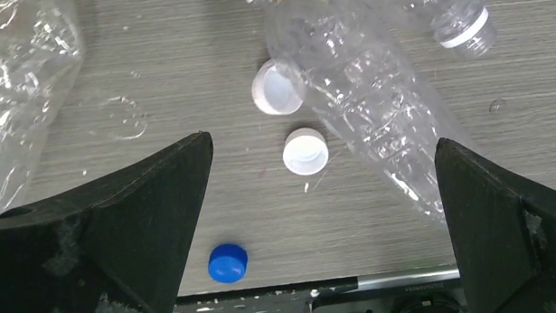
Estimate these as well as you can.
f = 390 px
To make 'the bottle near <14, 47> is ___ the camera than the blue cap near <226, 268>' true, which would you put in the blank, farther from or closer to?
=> closer to
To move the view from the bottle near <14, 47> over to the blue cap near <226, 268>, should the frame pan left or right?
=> right
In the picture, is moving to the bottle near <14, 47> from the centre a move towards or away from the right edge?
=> away from
